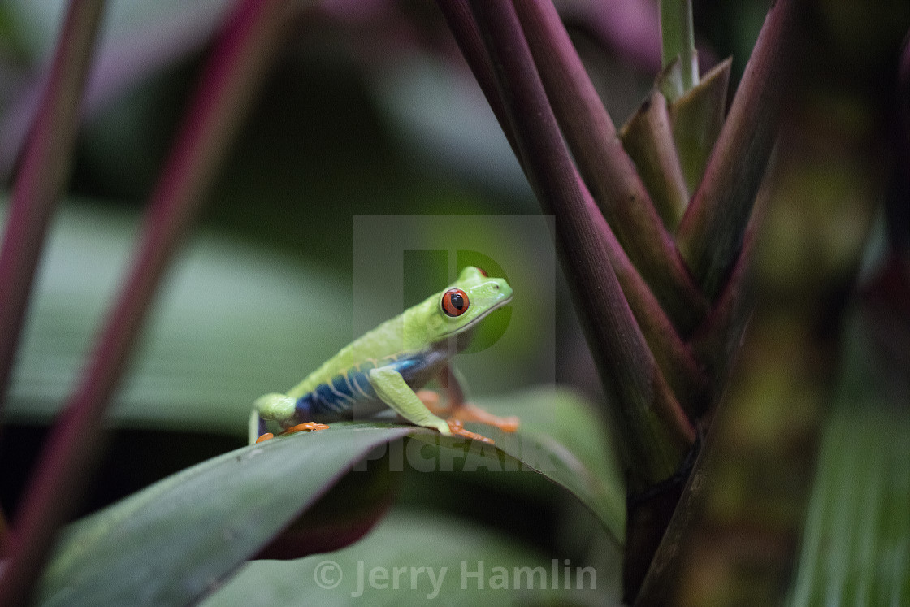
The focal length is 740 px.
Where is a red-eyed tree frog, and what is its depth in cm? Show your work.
Pixel: (396, 368)
Edges: (251, 439), (512, 296)
Size in the image = √((512 − 251)² + (439 − 296)²) = 298 px
Real size ≈ 5.2 cm
Distance from the camera = focal length × real size ÷ size in the image = 740 × 5.2 ÷ 298 = 12.9 cm
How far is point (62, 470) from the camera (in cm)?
5.7
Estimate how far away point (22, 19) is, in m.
0.173
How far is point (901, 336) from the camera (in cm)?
11.7
